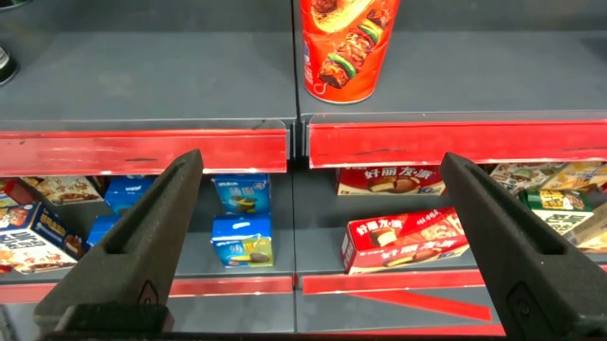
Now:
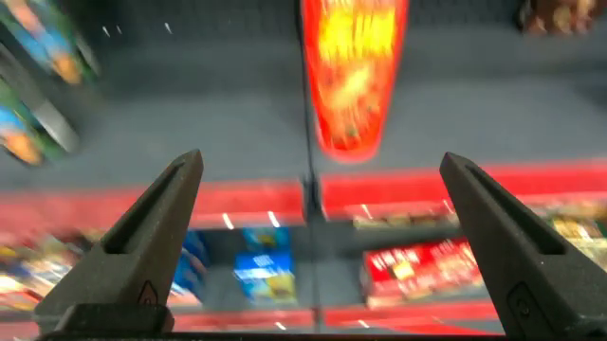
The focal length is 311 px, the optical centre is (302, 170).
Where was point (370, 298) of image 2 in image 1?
[352, 267]
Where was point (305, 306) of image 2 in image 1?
[284, 272]
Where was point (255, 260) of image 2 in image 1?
[235, 227]
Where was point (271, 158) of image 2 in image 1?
[253, 103]
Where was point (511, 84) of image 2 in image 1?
[518, 37]
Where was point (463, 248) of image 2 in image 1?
[448, 217]
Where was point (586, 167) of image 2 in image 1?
[595, 124]
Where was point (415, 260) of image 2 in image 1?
[399, 226]
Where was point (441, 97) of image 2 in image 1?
[443, 46]
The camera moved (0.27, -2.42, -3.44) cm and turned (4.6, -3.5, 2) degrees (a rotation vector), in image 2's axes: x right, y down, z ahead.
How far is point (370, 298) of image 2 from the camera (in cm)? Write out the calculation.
Match in image 1: (352, 267)
Lens distortion: small
Corrected for the turn = (352, 267) rotated by (-4.6, 3.5, -2) degrees = (377, 294)
Parallax in x = 377 - 370 = 7 px, too small to triangulate
Depth by eye ≈ 56.1 cm
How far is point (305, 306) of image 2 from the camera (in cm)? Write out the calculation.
Match in image 1: (284, 272)
Lens distortion: small
Corrected for the turn = (284, 272) rotated by (-4.6, 3.5, -2) degrees = (307, 301)
Parallax in y = 301 - 306 = -5 px, too small to triangulate
Depth by eye ≈ 59.3 cm
